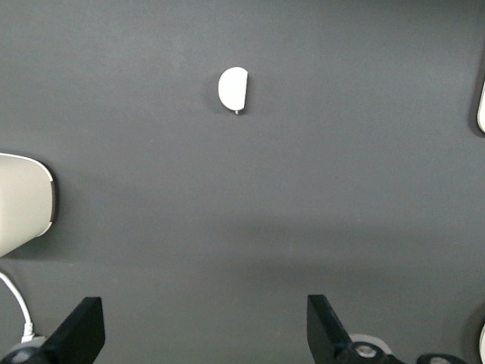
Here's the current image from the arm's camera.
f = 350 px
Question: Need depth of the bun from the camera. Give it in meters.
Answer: About 0.528 meters.

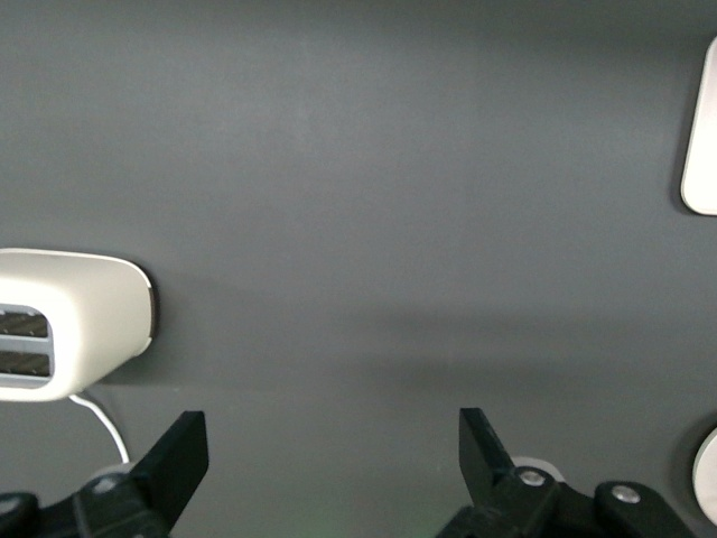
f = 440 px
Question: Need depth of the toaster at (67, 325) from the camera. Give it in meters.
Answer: About 0.431 meters.

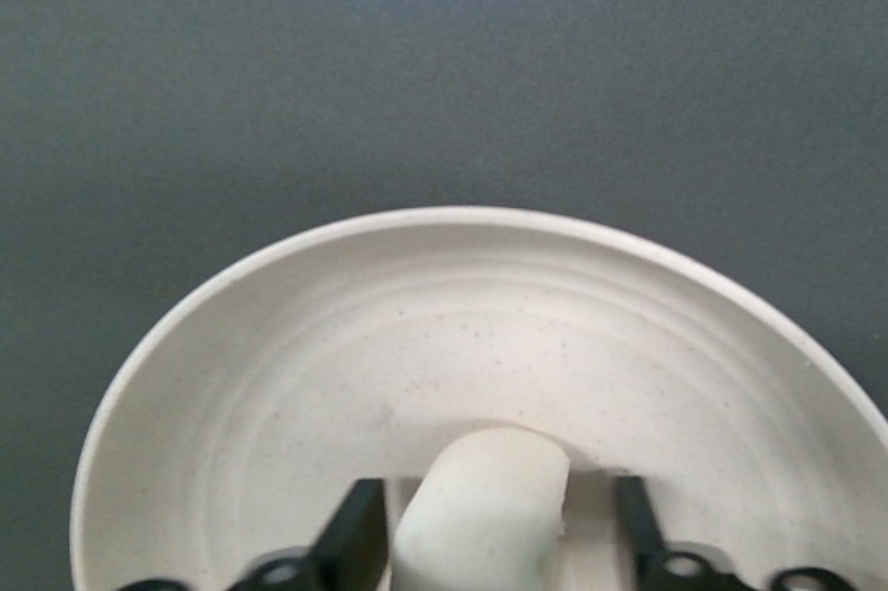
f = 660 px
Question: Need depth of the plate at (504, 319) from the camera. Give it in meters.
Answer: About 0.152 meters.

